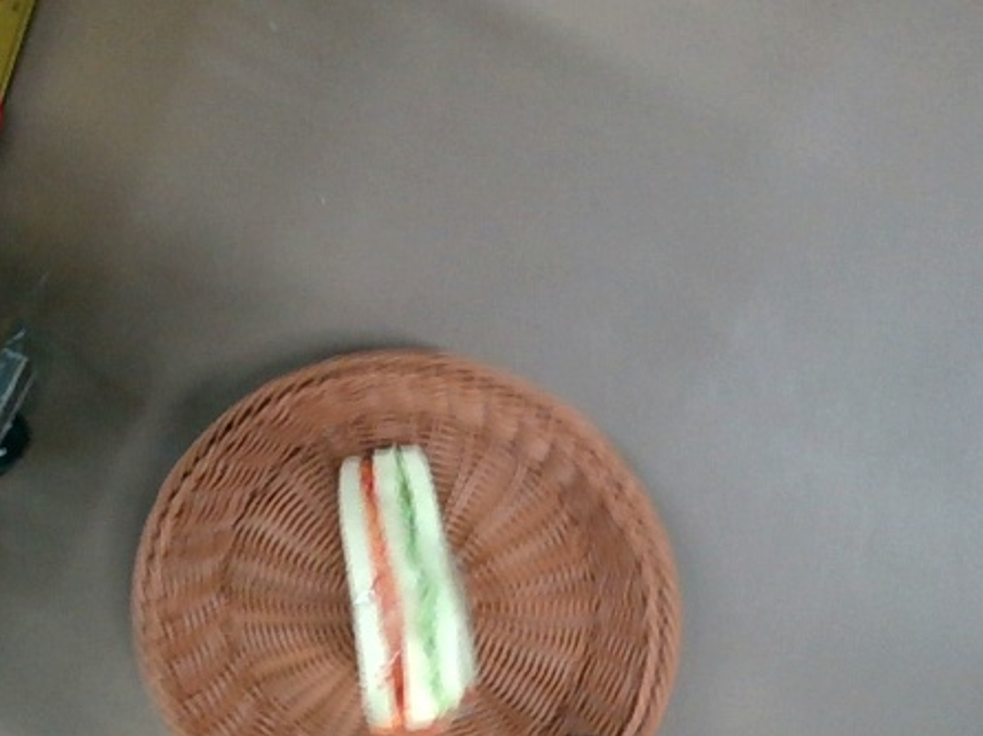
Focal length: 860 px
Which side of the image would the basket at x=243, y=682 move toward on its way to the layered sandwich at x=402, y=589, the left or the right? right
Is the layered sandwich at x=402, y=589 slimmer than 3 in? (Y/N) Y
